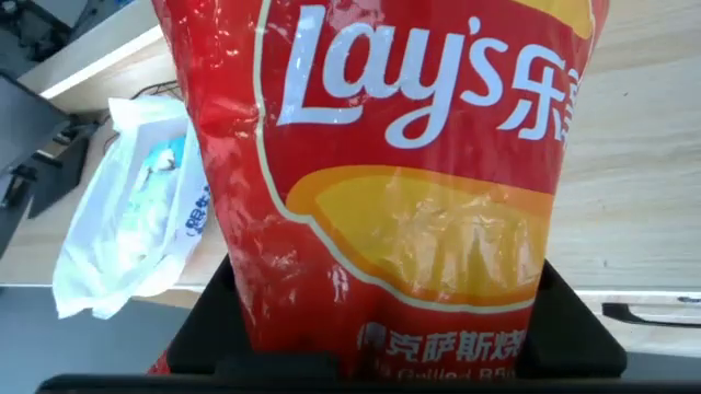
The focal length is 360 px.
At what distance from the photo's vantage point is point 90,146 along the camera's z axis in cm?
98.2

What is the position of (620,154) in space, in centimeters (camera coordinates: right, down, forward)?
(26.0, -4.4, 34.5)

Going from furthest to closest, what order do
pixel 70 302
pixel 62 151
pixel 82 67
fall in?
pixel 62 151
pixel 82 67
pixel 70 302

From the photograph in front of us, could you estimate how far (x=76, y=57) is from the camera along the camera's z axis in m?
0.765

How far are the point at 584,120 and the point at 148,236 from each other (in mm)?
607

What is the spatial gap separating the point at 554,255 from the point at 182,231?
1.609ft

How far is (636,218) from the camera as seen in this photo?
324 mm

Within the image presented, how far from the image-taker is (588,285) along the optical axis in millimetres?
325

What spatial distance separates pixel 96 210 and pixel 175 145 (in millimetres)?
178

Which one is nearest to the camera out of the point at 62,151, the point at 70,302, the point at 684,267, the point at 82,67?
the point at 684,267

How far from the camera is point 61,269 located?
21.54 inches

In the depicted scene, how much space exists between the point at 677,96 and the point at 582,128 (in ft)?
0.263

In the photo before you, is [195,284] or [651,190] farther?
[195,284]

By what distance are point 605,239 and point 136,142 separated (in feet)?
2.270

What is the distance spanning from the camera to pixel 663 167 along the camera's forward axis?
32.7cm

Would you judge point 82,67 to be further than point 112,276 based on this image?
Yes

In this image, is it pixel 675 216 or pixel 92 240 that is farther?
pixel 92 240

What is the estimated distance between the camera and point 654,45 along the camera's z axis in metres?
0.361

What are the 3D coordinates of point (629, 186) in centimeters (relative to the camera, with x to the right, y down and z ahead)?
(25.9, -1.3, 33.4)

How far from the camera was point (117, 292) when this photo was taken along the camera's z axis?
53.9 centimetres

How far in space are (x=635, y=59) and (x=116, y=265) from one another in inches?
28.97

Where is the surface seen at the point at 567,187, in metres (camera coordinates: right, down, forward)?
(0.217, -0.012, 0.358)

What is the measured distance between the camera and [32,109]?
31.73 inches
